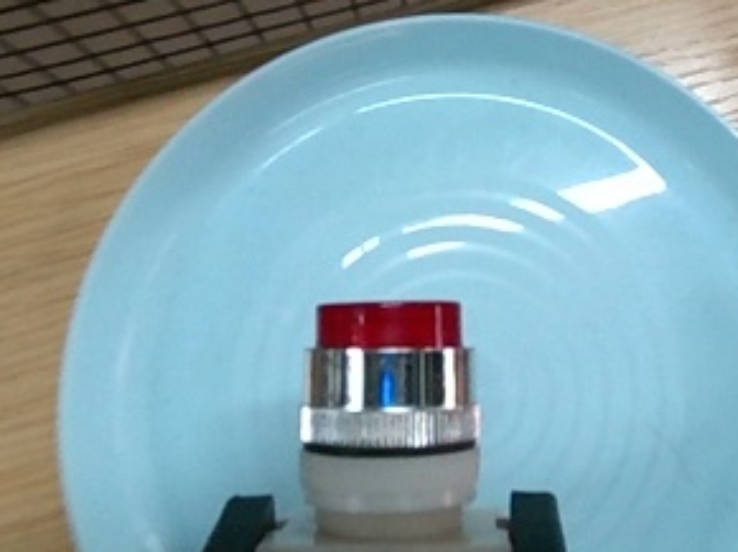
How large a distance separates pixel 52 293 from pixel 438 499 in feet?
0.442

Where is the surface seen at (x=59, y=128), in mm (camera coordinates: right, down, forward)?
(-78, -38, 257)

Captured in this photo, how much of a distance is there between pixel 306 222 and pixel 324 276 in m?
0.013

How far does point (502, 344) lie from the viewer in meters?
0.235

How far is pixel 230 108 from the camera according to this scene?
0.762 feet

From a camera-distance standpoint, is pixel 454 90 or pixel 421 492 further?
pixel 454 90

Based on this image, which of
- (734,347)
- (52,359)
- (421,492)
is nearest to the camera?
(421,492)

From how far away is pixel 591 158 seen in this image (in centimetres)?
23.7

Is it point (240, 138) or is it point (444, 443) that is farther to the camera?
point (240, 138)

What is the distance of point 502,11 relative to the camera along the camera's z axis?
25.2cm

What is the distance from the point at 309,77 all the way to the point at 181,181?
0.038m

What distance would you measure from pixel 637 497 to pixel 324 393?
101mm

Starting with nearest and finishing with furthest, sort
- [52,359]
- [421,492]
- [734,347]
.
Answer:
[421,492] → [734,347] → [52,359]

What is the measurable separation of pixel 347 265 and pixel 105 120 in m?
0.075

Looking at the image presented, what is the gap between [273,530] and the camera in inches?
6.22

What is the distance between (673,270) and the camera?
233mm

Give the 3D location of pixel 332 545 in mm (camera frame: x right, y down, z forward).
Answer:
(-5, 40, 154)

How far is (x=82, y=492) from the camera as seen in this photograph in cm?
23.0

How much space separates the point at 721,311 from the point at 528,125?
0.064 metres

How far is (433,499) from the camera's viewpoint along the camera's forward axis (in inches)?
6.25

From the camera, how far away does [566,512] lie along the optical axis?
0.229 meters

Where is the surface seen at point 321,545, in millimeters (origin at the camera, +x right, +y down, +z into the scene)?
(-7, 40, 154)

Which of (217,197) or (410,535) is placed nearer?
(410,535)
